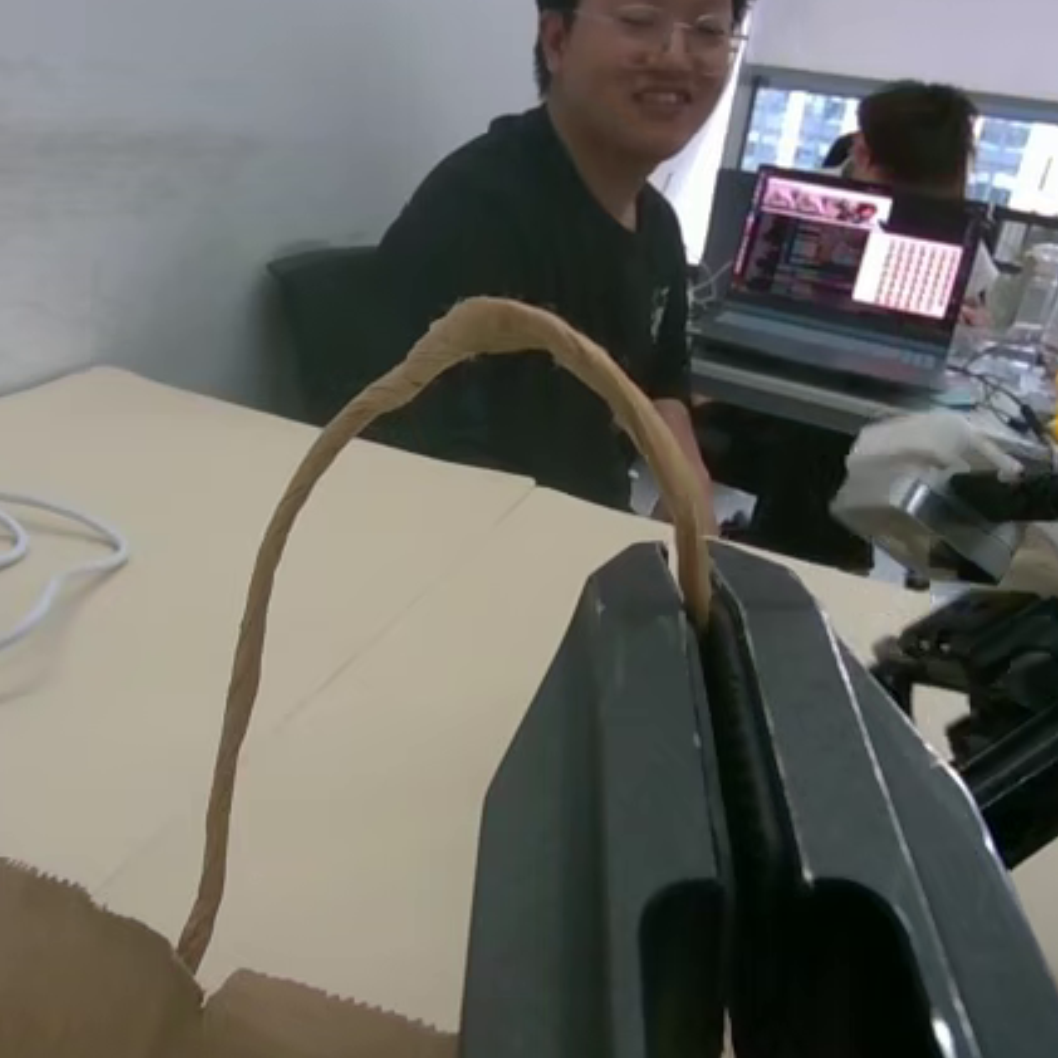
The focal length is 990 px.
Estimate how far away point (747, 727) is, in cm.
6.8
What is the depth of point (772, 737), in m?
0.065
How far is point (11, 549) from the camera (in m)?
0.551
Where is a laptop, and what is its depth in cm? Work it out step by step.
Position in the image: (850, 280)
Opposite edges: (738, 251), (961, 301)
Size in the image = √((961 − 738)² + (301 − 251)²) = 229 px
True size ≈ 31.4 cm
Distance from the camera = focal length × true size / size in the image = 990 × 31.4 / 229 = 135.7 cm
